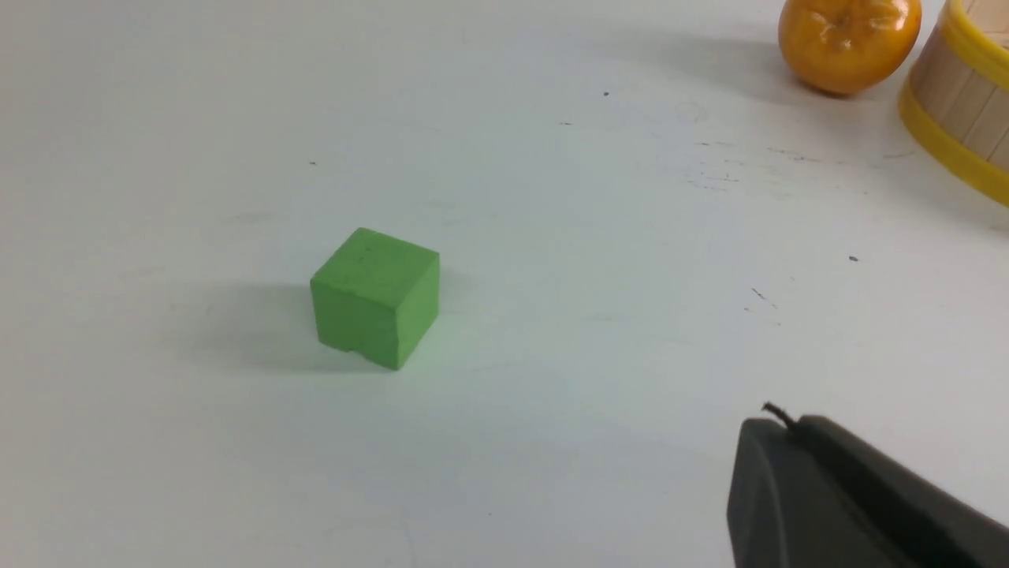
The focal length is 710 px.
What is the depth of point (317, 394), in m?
0.265
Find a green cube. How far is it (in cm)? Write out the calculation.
Position in the image: (376, 278)
Opposite edges: (354, 351), (395, 238)
Size in the image = √((395 - 354)² + (351 - 238)²) = 120 px
Real size ≈ 4.6 cm
Depth = focal length × real size / size in the image = 710 × 4.6 / 120 = 27.2 cm
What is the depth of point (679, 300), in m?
0.318
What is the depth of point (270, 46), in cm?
45.4
